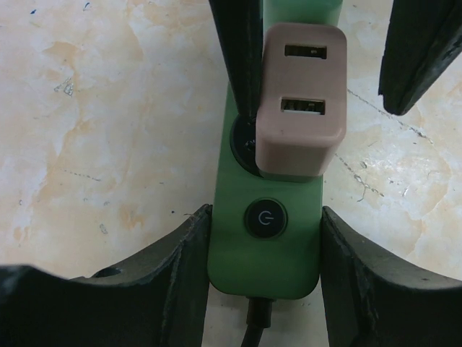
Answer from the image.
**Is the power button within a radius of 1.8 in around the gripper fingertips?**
Yep

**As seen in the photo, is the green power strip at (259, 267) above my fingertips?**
Nope

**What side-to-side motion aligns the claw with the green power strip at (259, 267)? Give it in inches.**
Left by 0.1 in

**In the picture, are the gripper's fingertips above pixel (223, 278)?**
Yep

